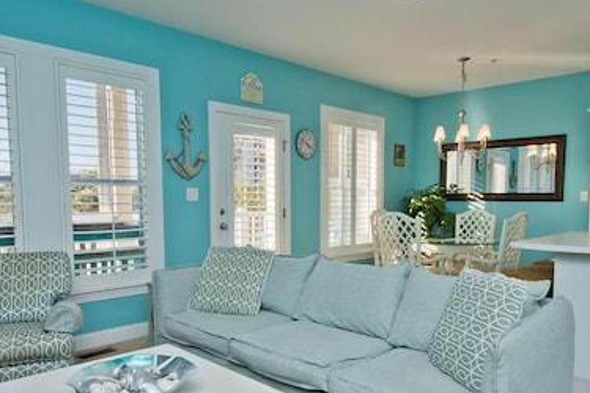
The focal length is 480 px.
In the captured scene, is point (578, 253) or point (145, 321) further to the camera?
point (145, 321)

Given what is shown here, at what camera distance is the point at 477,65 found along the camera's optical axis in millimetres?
5278

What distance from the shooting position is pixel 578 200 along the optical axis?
5.48 m

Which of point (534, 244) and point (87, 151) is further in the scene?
point (87, 151)

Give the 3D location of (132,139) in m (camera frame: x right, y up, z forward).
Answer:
(-1.32, 0.45, 4.07)

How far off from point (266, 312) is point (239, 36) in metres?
2.62

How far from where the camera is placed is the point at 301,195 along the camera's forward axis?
213 inches

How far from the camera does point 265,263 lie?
3.18m

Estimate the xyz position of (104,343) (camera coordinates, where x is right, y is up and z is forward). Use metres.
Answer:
(-1.51, -1.18, 3.83)

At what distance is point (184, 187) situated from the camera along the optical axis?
14.4 feet

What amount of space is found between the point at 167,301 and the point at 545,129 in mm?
4840

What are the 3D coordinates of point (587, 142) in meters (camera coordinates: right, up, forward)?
(3.31, 0.60, 5.41)

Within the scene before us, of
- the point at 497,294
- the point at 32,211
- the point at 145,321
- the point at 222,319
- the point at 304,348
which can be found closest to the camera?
the point at 497,294

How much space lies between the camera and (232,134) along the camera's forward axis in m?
4.75

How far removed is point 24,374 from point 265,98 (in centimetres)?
338

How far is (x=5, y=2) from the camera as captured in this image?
3.46 meters

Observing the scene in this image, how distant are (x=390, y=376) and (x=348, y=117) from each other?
4.40 meters

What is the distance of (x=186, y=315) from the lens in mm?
3032

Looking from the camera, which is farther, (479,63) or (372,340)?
(479,63)

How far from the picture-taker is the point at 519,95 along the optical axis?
5950 millimetres

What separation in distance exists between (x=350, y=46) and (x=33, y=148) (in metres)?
2.87

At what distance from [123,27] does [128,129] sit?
797mm

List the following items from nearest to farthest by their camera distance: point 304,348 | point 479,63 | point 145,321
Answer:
point 304,348, point 145,321, point 479,63
